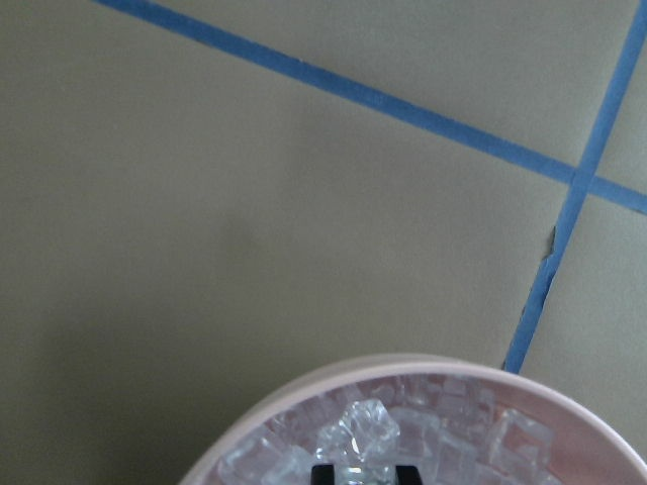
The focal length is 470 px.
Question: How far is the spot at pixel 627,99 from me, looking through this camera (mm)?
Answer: about 253 mm

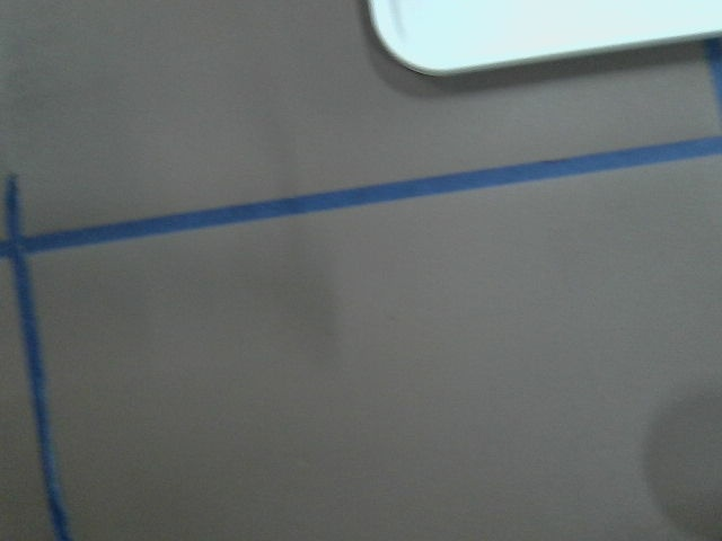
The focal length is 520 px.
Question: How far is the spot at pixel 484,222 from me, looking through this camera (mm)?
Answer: about 284 mm

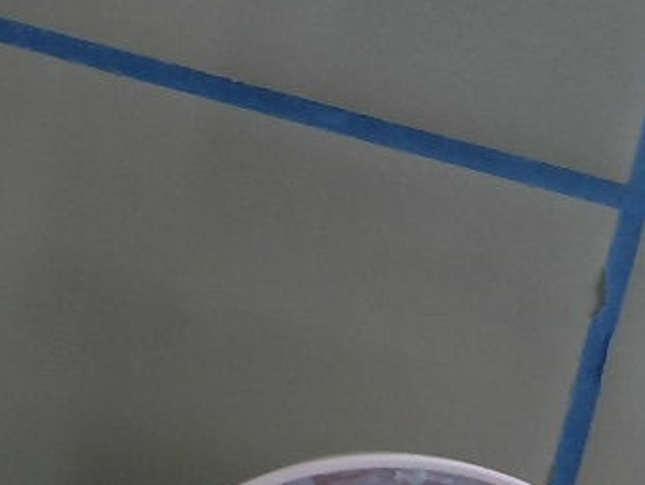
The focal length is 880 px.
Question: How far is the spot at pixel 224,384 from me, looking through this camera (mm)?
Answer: about 348 mm

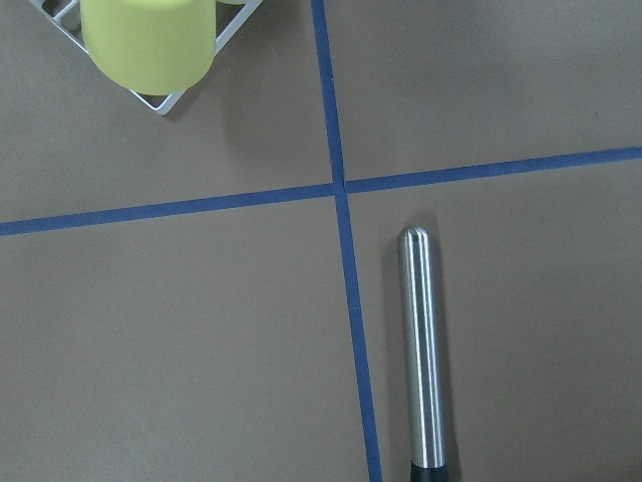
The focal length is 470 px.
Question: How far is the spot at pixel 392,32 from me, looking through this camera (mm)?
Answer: about 361 mm

